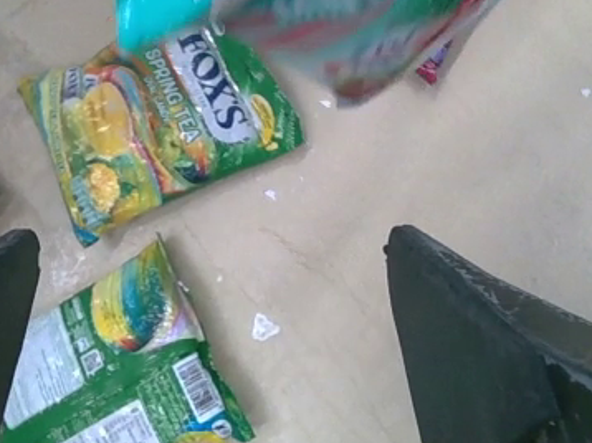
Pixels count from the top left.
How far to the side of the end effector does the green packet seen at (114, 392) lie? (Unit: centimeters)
6.9 cm left
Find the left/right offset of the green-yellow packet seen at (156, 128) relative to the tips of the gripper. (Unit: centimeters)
4.9 cm left
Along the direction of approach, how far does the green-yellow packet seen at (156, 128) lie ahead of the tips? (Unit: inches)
approximately 8.0 in
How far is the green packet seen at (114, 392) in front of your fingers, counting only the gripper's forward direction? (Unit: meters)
approximately 0.061 m
